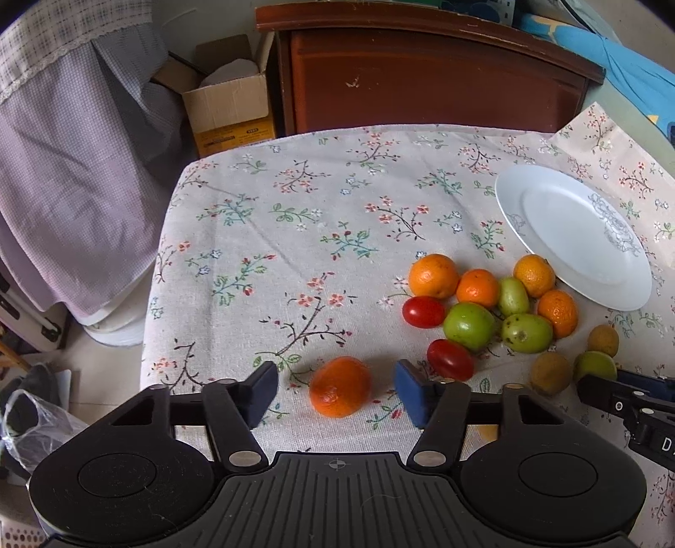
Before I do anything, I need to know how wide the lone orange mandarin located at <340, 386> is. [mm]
31 mm
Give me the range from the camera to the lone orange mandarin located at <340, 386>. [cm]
14.4 cm
